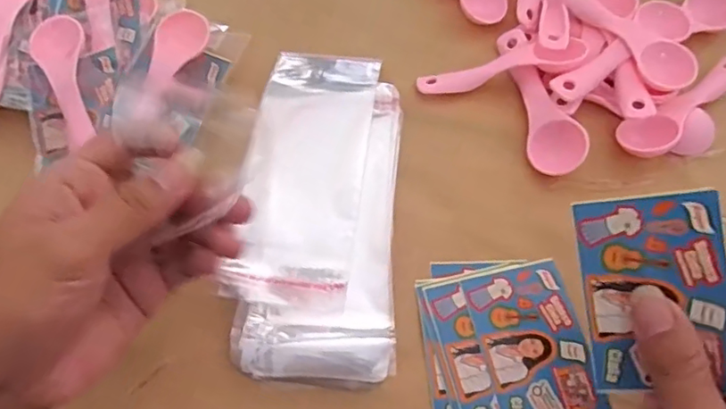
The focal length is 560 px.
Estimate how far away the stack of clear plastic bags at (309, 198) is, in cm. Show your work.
Opposite edges: (313, 54), (305, 379)
True size across the view ≈ 19.9 cm
Apparent size = √((313 - 305)² + (379 - 54)²) = 325 px
Depth = focal length · true size / apparent size = 560 · 19.9 / 325 = 34.3 cm
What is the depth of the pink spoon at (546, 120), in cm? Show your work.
Opposite edges: (496, 40), (577, 168)
True size across the view ≈ 10.0 cm
Apparent size = √((577 - 496)² + (168 - 40)²) = 151 px
Depth = focal length · true size / apparent size = 560 · 10.0 / 151 = 37.1 cm
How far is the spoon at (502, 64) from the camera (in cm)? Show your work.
Opposite edges: (416, 86), (585, 46)
True size across the view ≈ 11.7 cm
Apparent size = √((585 - 416)² + (86 - 46)²) = 174 px
Depth = focal length · true size / apparent size = 560 · 11.7 / 174 = 37.7 cm
